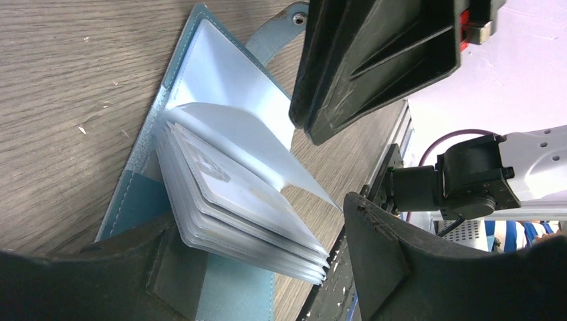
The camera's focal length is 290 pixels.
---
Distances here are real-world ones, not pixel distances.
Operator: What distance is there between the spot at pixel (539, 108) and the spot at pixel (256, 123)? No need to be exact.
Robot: 25 in
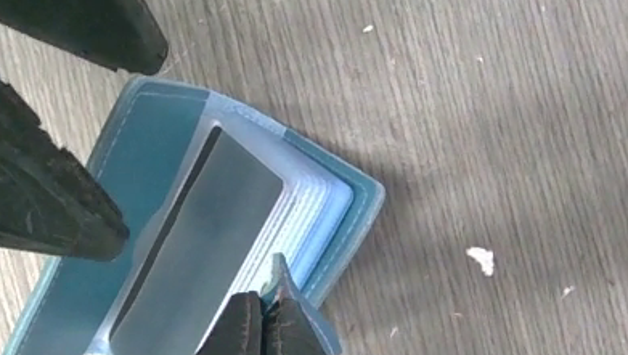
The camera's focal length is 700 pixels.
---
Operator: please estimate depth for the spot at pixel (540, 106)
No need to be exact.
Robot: 9 in
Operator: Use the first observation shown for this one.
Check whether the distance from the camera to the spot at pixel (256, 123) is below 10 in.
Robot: yes
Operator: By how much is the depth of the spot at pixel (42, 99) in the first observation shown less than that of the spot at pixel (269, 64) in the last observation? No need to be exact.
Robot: 5 in
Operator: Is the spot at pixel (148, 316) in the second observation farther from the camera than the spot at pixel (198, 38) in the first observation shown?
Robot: yes
